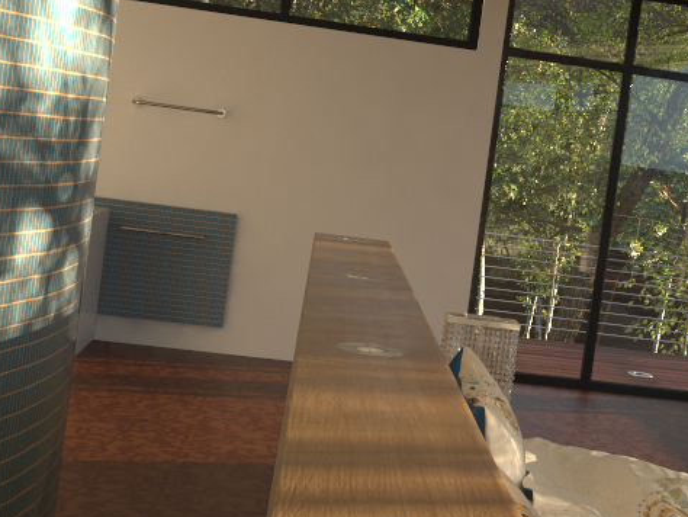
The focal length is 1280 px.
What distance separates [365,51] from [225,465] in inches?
122

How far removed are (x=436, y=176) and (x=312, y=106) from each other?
84 centimetres

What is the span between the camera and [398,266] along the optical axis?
14.4 feet

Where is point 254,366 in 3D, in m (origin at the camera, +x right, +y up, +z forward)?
(-0.50, -0.61, 7.47)

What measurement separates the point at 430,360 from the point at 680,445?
4378mm

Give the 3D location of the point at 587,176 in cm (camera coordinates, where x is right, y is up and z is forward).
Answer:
(149, 50, 778)

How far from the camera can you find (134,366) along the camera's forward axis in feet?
23.3

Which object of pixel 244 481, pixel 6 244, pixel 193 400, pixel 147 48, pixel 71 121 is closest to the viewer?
pixel 6 244

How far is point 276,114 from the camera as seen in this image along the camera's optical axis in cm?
762

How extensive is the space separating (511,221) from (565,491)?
16.4 feet

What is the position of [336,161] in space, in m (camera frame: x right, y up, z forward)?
(-0.04, 0.57, 7.65)

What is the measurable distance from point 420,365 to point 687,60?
570 centimetres

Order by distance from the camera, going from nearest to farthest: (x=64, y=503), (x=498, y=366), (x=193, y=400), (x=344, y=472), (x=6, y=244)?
(x=344, y=472), (x=6, y=244), (x=498, y=366), (x=64, y=503), (x=193, y=400)

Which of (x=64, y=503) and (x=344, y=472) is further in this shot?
(x=64, y=503)

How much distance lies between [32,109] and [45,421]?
2.31ft

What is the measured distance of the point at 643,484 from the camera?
2915 millimetres

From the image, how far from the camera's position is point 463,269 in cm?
773

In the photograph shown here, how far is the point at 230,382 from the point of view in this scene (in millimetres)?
6965

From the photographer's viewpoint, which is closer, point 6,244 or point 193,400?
point 6,244

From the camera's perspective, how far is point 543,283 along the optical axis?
7.85 meters

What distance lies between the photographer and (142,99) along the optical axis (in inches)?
300

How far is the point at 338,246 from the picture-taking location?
4.88 metres
